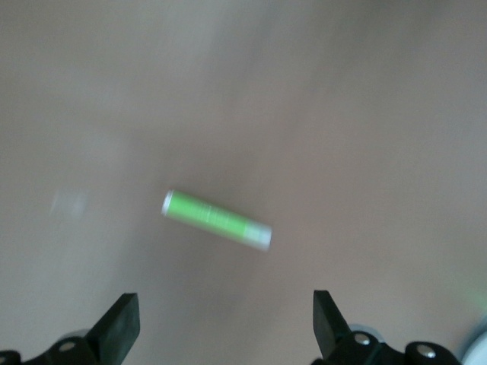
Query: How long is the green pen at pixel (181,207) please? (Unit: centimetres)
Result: 13.5
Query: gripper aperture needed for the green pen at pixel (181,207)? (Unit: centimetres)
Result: 3.1
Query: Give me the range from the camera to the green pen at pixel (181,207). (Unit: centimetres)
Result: 32.8
